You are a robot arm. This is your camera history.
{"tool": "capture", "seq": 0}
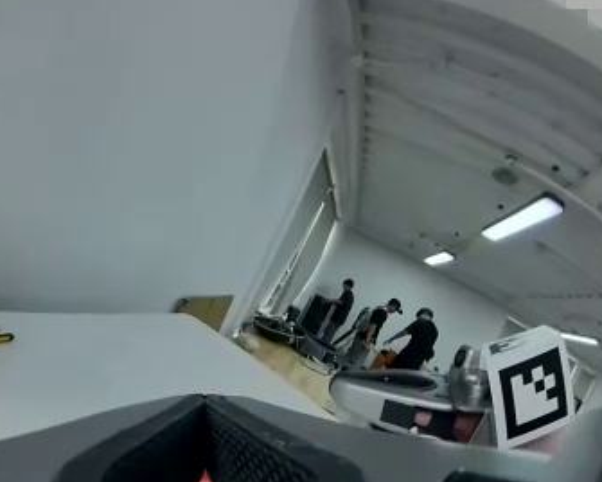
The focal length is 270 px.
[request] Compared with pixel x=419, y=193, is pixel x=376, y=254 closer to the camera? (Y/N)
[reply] N
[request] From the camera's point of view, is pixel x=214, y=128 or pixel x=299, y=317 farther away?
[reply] pixel x=299, y=317
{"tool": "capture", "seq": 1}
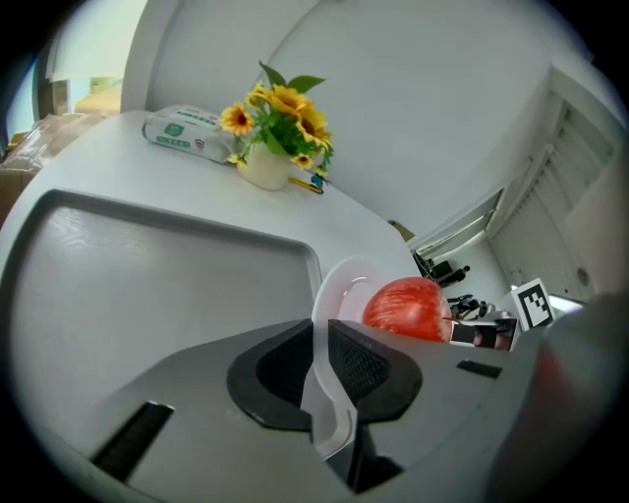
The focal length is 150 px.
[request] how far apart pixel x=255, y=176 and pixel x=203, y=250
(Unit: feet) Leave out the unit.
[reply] 0.5
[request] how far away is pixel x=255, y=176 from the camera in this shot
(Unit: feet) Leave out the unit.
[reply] 0.8
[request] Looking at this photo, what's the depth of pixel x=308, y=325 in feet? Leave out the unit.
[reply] 0.3
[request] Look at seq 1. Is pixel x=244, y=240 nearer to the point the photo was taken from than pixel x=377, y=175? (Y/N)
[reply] Y
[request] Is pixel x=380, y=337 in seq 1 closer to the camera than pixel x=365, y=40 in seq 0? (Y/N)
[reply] Y
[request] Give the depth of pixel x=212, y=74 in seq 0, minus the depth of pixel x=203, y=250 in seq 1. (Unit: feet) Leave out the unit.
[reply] 2.0
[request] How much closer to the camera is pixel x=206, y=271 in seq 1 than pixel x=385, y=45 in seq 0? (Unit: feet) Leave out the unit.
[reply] 5.3
